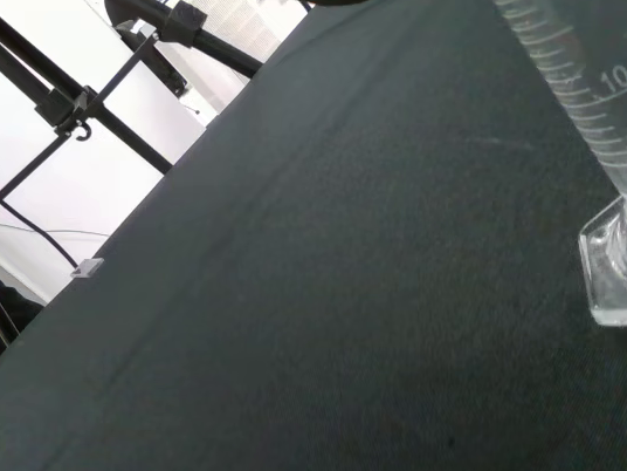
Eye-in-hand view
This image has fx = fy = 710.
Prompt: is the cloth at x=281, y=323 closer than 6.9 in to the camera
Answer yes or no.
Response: no

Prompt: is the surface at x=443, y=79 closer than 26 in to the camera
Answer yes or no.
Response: yes

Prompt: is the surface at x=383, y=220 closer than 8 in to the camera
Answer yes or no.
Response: no

